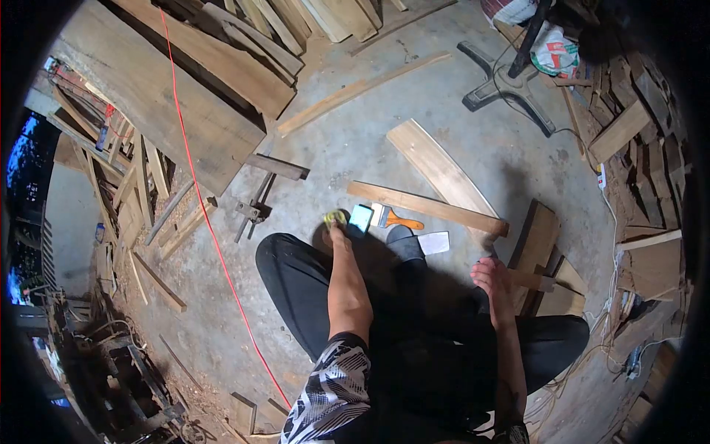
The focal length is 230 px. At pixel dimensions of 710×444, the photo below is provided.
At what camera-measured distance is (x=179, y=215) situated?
0.918m

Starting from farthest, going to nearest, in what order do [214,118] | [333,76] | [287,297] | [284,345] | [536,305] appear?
[333,76] > [284,345] > [214,118] > [536,305] > [287,297]

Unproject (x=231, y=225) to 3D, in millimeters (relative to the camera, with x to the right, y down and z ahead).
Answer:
(-506, -6, 857)

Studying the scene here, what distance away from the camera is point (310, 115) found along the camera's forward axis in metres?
0.857

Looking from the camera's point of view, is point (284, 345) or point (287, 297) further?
point (284, 345)

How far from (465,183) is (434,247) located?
0.244 metres

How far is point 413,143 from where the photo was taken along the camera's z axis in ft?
2.437

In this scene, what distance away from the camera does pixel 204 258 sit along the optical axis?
87.2cm

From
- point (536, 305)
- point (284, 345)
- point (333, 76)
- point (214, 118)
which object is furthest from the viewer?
point (333, 76)

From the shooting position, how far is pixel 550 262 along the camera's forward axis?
63.1 cm

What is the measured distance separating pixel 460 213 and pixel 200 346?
1.302 m

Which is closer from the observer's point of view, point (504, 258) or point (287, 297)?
point (287, 297)

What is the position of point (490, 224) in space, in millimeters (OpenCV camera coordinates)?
(443, -8, 638)

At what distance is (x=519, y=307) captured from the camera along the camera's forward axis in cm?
62.1

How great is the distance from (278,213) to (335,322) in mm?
565

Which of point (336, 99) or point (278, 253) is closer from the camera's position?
point (278, 253)

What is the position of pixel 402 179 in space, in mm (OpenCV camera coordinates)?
(171, -161, 768)

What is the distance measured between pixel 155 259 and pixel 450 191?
1.517 m

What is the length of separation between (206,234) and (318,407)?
95.0 cm

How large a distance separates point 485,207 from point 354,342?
63.1 centimetres

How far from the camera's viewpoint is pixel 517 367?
0.280m

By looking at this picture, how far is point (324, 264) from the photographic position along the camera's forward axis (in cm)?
52.0

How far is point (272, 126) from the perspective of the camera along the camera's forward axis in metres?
0.872
